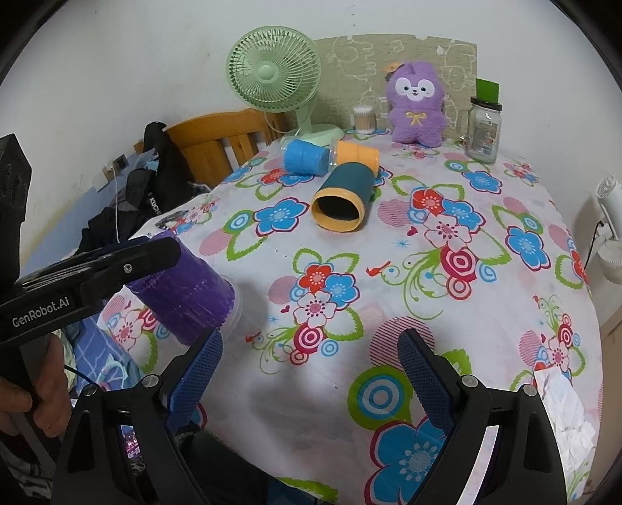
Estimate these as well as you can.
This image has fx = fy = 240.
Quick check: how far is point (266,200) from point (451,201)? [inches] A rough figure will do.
Around 12in.
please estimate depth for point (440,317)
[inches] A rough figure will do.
Around 8in.
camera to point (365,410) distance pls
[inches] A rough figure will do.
Around 6in.
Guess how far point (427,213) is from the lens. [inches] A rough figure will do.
Around 12in.
